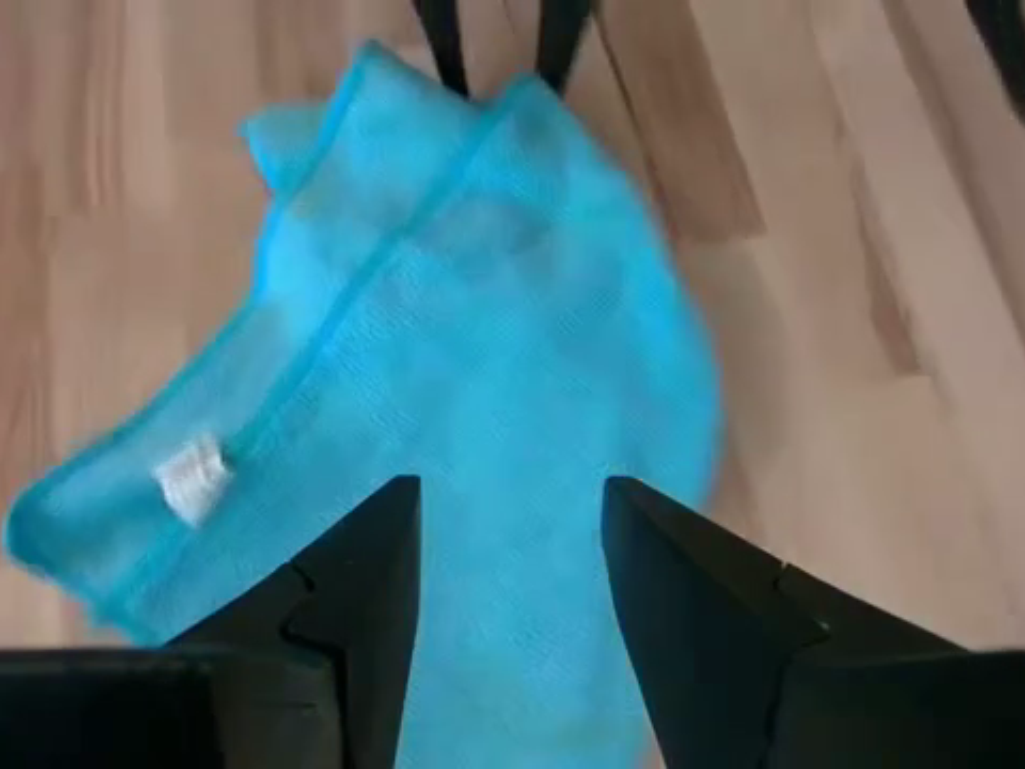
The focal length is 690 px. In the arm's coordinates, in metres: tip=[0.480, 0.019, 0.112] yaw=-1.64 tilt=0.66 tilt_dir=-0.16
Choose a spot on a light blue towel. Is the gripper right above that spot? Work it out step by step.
Light blue towel: at (462, 342)
Spot straight below the gripper: (471, 560)
Offset right in the image: about -0.004 m
Offset up in the image: about 0.070 m
Image right, in the arm's axes = (cos(yaw), sin(yaw)) = (cos(-1.64), sin(-1.64)) = (-0.069, -0.998)
Image up, in the arm's axes = (-sin(yaw), cos(yaw)) = (0.998, -0.069)
Move = offset right * image right + offset up * image up = -0.004 * (-0.069, -0.998) + 0.070 * (0.998, -0.069) = (0.070, -0.001) m
New position = tip + move = (0.480, 0.019) + (0.070, -0.001) = (0.550, 0.018) m
Distance to move = sqrt(0.070^2 + (-0.001)^2) = 0.070 m
Lined up (within 0.02 m)? 0.070 >= 0.02, so no
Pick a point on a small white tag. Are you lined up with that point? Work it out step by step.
Small white tag: at (191, 473)
Spot straight below the gripper: (471, 560)
Offset right in the image: about -0.086 m
Offset up in the image: about 0.025 m
Image right, in the arm's axes = (cos(yaw), sin(yaw)) = (cos(-1.64), sin(-1.64)) = (-0.069, -0.998)
Image up, in the arm's axes = (-sin(yaw), cos(yaw)) = (0.998, -0.069)
Move = offset right * image right + offset up * image up = -0.086 * (-0.069, -0.998) + 0.025 * (0.998, -0.069) = (0.031, 0.084) m
New position = tip + move = (0.480, 0.019) + (0.031, 0.084) = (0.511, 0.103) m
Distance to move = sqrt(0.031^2 + 0.084^2) = 0.090 m
Lined up (within 0.02 m)? 0.090 >= 0.02, so no
